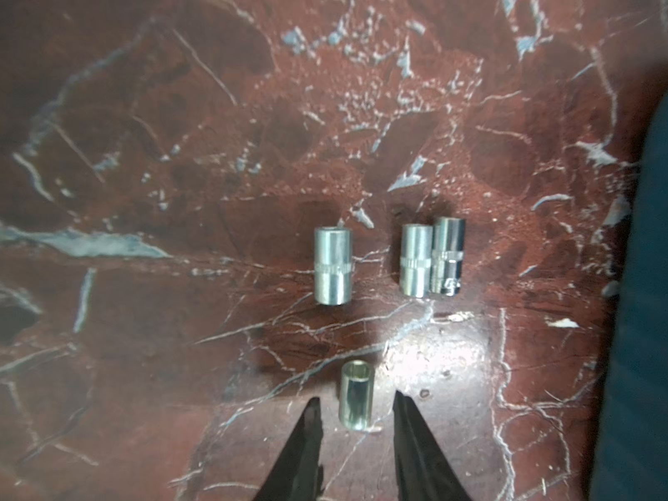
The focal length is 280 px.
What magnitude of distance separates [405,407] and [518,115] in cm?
10.4

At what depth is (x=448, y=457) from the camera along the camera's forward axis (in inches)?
4.79

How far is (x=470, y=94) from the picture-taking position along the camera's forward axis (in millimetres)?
97

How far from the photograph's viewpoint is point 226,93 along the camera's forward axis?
0.305ft

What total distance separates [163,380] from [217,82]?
98 mm

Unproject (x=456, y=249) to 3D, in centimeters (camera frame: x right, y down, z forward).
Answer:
(4.3, 0.0, 9.5)

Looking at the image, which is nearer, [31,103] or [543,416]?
[31,103]

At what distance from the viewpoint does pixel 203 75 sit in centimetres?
9.2

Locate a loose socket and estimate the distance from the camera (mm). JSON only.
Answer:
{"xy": [356, 401], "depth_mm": 101}

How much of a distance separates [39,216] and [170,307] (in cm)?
4.5

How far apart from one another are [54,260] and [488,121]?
0.503ft

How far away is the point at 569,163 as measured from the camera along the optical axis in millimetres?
103

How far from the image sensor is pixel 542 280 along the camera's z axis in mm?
110

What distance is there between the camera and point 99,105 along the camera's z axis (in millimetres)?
92

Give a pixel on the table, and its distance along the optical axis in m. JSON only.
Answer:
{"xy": [133, 304], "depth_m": 0.102}

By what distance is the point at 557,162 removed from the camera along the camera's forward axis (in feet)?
0.336

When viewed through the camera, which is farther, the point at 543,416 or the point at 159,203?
the point at 543,416

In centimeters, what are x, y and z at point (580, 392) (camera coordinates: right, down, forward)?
(11.5, 6.2, 12.1)
